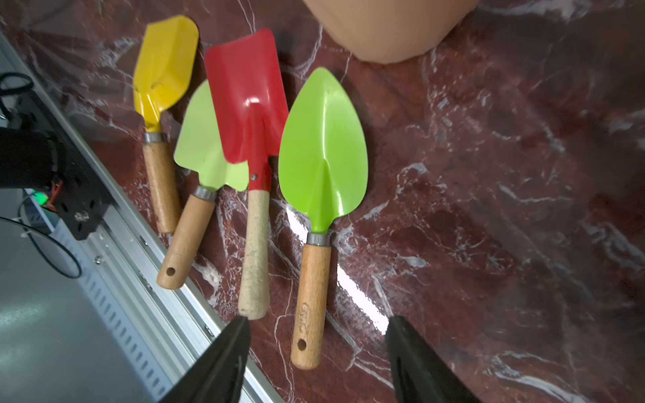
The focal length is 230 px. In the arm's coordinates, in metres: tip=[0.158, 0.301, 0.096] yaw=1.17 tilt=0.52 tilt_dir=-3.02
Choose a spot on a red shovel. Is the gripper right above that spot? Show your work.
Red shovel: pixel (244, 94)
Going straight down, the gripper lands at: (349, 263)
Offset right in the image ≈ -0.090 m
Offset up in the image ≈ 0.131 m
Image right, in the arm's axes = (cos(yaw), sin(yaw)) = (cos(1.17), sin(1.17)) = (0.390, 0.921)
Image up, in the arm's axes = (-sin(yaw), cos(yaw)) = (-0.921, 0.390)
Move = offset right × image right + offset up × image up = -0.090 × (0.390, 0.921) + 0.131 × (-0.921, 0.390) = (-0.156, -0.032) m
Goal = tip + move = (0.158, 0.301) + (-0.156, -0.032) = (0.002, 0.269) m
Distance to move = √((-0.156)² + (-0.032)²) = 0.159 m
Lined up (within 0.02 m)? 0.159 ≥ 0.02, so no
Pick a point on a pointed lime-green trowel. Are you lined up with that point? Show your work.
Pointed lime-green trowel: pixel (323, 146)
Going straight down, the gripper lands at: (349, 263)
Offset right in the image ≈ -0.021 m
Offset up in the image ≈ 0.087 m
Image right, in the arm's axes = (cos(yaw), sin(yaw)) = (cos(1.17), sin(1.17)) = (0.390, 0.921)
Image up, in the arm's axes = (-sin(yaw), cos(yaw)) = (-0.921, 0.390)
Move = offset right × image right + offset up × image up = -0.021 × (0.390, 0.921) + 0.087 × (-0.921, 0.390) = (-0.088, 0.015) m
Goal = tip + move = (0.158, 0.301) + (-0.088, 0.015) = (0.070, 0.316) m
Distance to move = √((-0.088)² + 0.015²) = 0.089 m
Lined up (within 0.02 m)? 0.089 ≥ 0.02, so no
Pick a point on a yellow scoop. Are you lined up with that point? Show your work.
Yellow scoop: pixel (163, 66)
Going straight down, the gripper lands at: (349, 263)
Offset right in the image ≈ -0.163 m
Offset up in the image ≈ 0.156 m
Image right, in the arm's axes = (cos(yaw), sin(yaw)) = (cos(1.17), sin(1.17)) = (0.390, 0.921)
Image up, in the arm's axes = (-sin(yaw), cos(yaw)) = (-0.921, 0.390)
Move = offset right × image right + offset up × image up = -0.163 × (0.390, 0.921) + 0.156 × (-0.921, 0.390) = (-0.207, -0.089) m
Goal = tip + move = (0.158, 0.301) + (-0.207, -0.089) = (-0.049, 0.212) m
Distance to move = √((-0.207)² + (-0.089)²) = 0.225 m
Lined up (within 0.02 m)? 0.225 ≥ 0.02, so no
